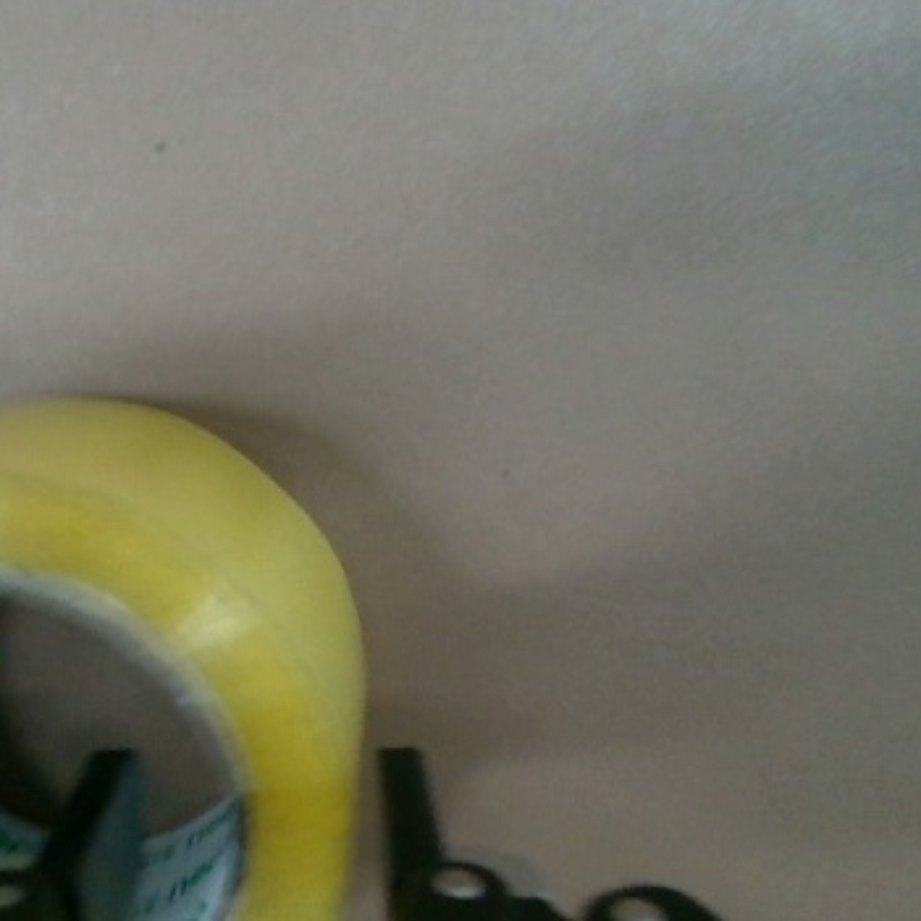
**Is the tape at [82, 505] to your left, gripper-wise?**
yep

